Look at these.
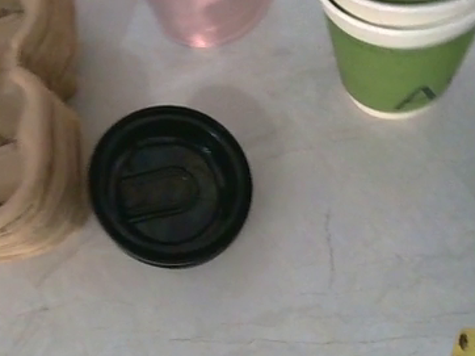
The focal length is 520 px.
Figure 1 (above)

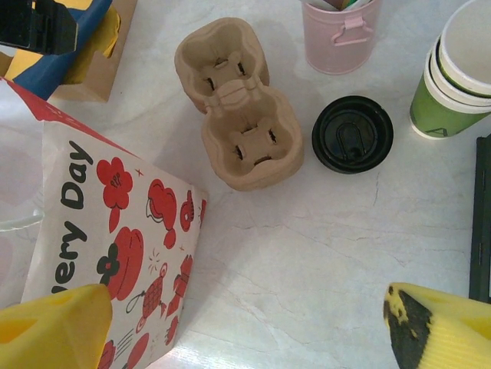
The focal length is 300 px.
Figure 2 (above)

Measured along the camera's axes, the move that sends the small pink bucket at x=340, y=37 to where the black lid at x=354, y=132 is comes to 2.4 cm right, 10.5 cm down and 2.2 cm forward.
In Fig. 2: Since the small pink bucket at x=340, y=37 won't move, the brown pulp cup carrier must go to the right in the image to meet it.
